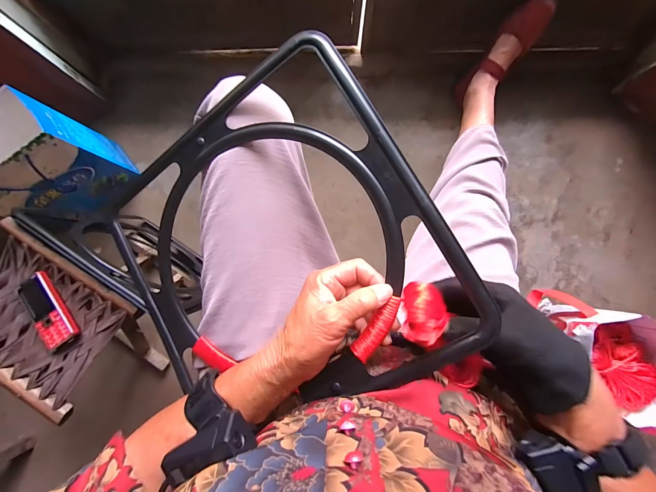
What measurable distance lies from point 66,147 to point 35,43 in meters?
0.238

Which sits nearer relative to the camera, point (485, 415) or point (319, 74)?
point (485, 415)

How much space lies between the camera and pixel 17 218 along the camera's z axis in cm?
50.0

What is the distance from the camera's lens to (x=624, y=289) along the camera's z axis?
77.5 cm

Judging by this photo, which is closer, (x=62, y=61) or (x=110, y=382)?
(x=62, y=61)

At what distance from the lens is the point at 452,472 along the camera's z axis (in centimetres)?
19.0

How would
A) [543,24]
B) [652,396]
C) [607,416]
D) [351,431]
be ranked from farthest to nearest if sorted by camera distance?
[543,24], [652,396], [607,416], [351,431]

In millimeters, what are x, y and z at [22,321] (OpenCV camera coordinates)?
(-527, 131, 516)

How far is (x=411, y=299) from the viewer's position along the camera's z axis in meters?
0.254

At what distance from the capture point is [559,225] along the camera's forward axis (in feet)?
2.567

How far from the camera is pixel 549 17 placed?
2.059ft

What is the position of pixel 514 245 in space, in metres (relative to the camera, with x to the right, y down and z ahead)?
(0.315, -0.001, 0.504)

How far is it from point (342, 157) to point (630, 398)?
2.378 feet

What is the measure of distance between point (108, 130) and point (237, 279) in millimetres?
824

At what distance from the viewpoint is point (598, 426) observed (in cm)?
25.7

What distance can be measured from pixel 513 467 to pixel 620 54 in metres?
1.018

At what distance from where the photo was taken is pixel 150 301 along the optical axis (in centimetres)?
34.7

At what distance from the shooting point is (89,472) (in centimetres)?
25.5

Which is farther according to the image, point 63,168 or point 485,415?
point 63,168

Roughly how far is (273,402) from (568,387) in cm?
25.1

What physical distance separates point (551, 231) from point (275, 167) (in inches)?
31.02

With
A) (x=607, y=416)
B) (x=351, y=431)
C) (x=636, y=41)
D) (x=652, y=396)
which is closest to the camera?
(x=351, y=431)

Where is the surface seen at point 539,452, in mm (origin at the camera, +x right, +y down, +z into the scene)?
(177, 173, 251)
